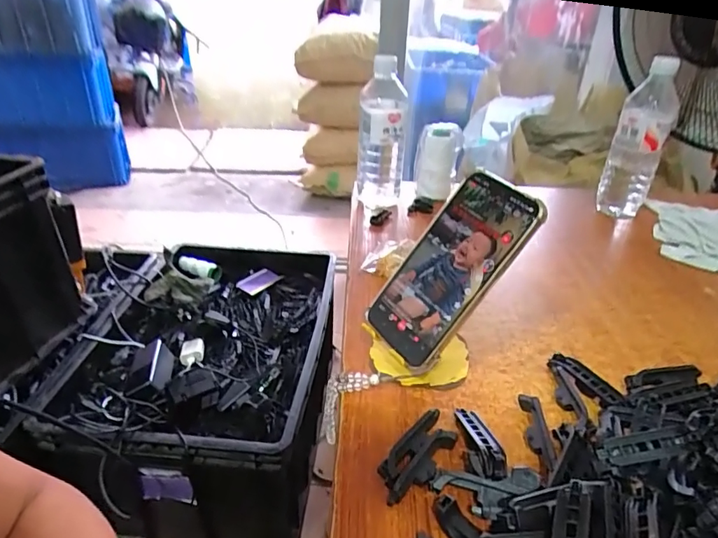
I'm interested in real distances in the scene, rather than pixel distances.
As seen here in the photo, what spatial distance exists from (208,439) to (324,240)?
48.87 inches

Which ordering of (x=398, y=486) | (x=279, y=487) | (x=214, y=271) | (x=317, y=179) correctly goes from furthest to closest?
(x=317, y=179) → (x=214, y=271) → (x=279, y=487) → (x=398, y=486)

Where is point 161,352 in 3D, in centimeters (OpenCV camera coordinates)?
(-37.1, 15.7, 90.4)

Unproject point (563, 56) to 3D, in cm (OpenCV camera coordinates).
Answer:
(72.4, -75.3, 170.2)

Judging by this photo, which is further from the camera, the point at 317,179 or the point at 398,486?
the point at 317,179

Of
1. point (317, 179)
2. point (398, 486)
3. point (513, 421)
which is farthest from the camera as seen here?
point (317, 179)

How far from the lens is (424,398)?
414mm

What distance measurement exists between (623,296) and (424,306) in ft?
1.01

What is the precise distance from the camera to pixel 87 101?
2191 mm

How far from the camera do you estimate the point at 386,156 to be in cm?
70.3

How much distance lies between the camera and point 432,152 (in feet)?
2.50

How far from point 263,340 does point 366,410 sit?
2.066 feet

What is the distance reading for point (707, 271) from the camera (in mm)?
628

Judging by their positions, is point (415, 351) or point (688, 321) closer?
point (415, 351)

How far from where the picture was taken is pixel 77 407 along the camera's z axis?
2.632 feet

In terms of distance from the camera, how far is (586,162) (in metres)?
1.15

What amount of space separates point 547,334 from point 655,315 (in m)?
0.14

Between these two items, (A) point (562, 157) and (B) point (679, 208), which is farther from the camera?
(A) point (562, 157)

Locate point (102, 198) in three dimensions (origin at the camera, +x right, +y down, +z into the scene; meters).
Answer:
(-1.269, -0.348, 2.378)

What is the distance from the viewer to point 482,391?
42.2cm

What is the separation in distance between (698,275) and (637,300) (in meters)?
0.13

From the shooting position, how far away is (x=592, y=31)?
1758 mm

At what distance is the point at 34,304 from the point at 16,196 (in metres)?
0.18
